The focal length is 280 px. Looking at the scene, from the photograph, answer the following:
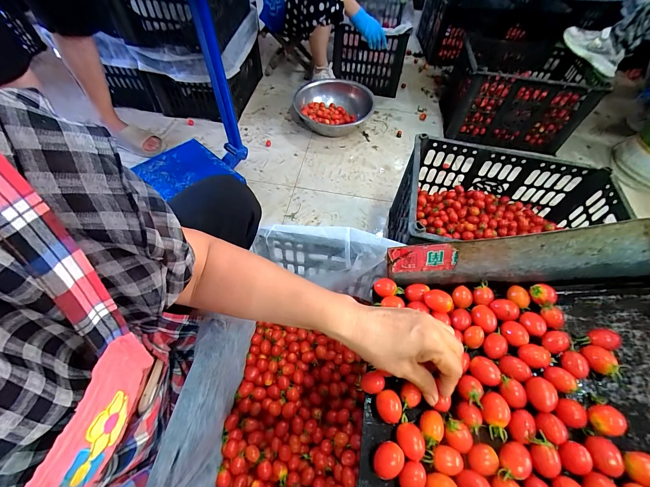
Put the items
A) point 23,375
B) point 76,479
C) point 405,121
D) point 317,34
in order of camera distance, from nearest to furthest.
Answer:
point 23,375, point 76,479, point 317,34, point 405,121

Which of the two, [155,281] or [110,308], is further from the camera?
[155,281]

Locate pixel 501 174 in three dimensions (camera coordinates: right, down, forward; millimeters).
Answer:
(470, -184, 754)

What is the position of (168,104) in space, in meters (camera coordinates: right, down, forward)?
(-0.604, -0.538, 1.095)

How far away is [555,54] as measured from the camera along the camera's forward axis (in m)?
1.118

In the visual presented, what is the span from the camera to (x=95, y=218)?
17.6 centimetres

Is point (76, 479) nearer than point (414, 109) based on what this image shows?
Yes

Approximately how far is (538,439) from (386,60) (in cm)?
131.6

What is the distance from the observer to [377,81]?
1.257m

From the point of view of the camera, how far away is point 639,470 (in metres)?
0.233

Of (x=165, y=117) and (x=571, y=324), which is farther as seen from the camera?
(x=165, y=117)

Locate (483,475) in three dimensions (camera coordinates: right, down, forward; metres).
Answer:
(0.144, 0.211, 0.259)

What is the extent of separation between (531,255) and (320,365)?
0.452 metres

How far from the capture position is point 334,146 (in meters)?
1.098

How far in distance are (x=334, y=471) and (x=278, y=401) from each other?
15.7cm

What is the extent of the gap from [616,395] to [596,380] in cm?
1.7

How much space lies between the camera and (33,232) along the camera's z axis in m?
0.157

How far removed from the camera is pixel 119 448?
32.7cm

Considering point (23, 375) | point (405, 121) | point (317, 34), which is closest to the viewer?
point (23, 375)

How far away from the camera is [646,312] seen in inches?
12.33

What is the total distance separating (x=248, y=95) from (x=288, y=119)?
0.835 ft

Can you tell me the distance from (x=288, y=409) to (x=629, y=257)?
0.559m

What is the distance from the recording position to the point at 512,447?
0.868 feet
